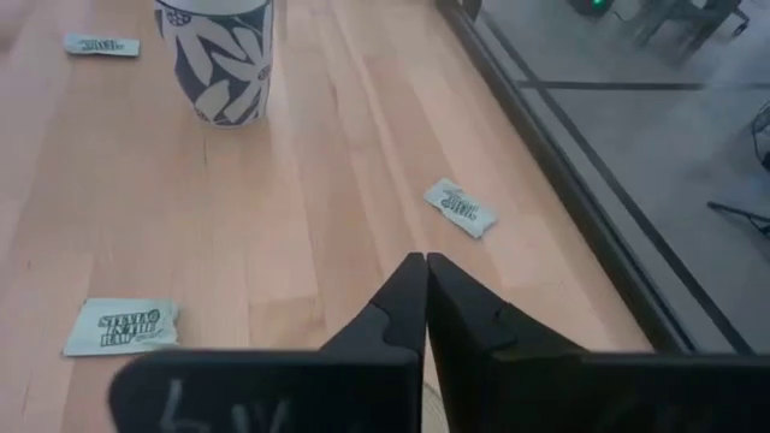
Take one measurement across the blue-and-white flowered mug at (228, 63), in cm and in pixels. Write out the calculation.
Real span ≈ 7.1 cm
Edge pixels: (175, 63), (271, 63)
Apparent span = 271 - 175 = 96 px
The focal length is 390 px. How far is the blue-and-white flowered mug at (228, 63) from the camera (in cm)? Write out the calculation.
Distance = focal length × real span / apparent span = 390 × 7.1 / 96 = 28.8 cm
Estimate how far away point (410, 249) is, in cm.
30.7
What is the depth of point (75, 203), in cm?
27.3
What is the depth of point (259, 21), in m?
0.280
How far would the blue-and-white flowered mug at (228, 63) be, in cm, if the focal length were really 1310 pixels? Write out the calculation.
Distance = focal length × real span / apparent span = 1310 × 7.1 / 96 = 96.9 cm
